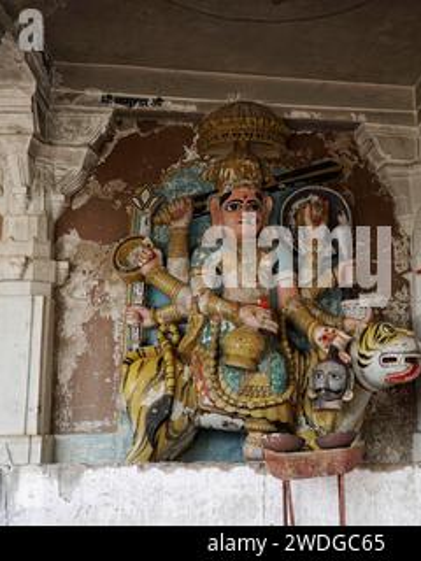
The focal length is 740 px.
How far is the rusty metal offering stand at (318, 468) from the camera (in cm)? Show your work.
Endpoints: (262, 460), (362, 460)
True size ≈ 34.7 cm
Size in pixels = 362 − 262 = 100 px
Depth = focal length × true size ÷ size in pixels = 740 × 34.7 ÷ 100 = 256.8 cm
